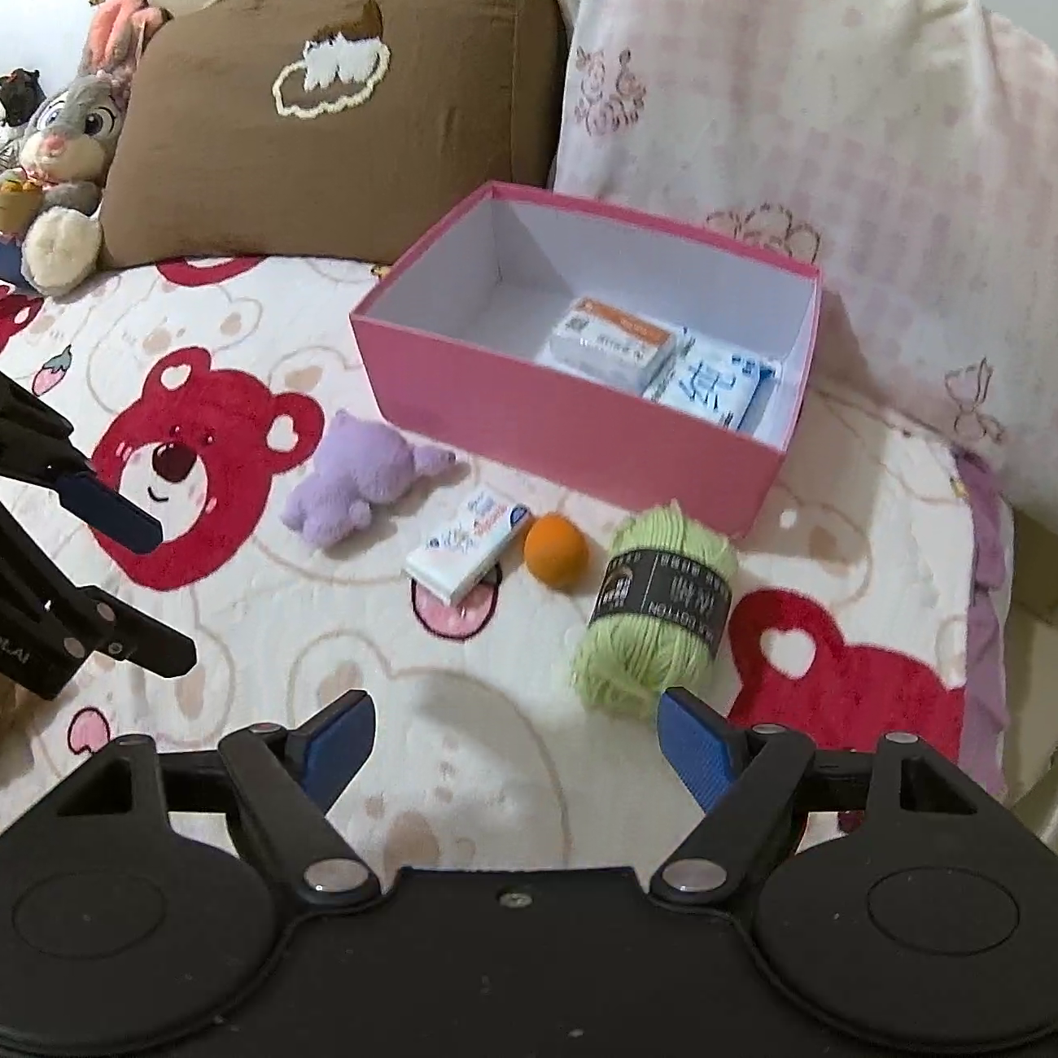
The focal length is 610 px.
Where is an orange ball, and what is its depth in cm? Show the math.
Position in the image: (555, 549)
Edge pixels: (528, 529), (586, 578)
Span in the image = √((586 − 528)² + (578 − 529)²) = 76 px
True span ≈ 4.9 cm
Distance from the camera = focal length × true span / span in the image = 610 × 4.9 / 76 = 39.3 cm
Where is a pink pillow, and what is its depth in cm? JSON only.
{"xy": [883, 203], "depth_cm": 32.6}
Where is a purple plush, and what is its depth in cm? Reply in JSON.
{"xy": [354, 481], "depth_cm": 41.7}
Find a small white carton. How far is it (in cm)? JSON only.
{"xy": [469, 540], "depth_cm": 40.2}
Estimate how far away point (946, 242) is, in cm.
31.7
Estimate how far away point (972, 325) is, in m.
0.349
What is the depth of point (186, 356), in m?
0.528
